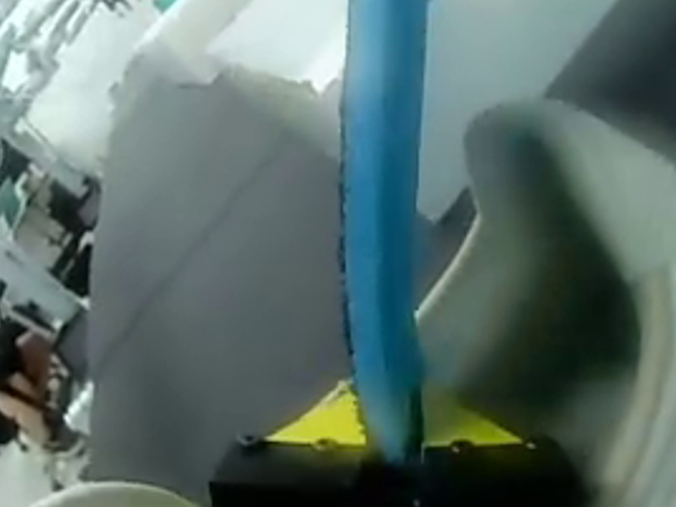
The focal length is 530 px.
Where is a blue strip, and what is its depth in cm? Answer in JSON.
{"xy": [387, 11], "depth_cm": 7.5}
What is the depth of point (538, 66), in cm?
29.2
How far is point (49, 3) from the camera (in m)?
1.808
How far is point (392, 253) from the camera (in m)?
0.085
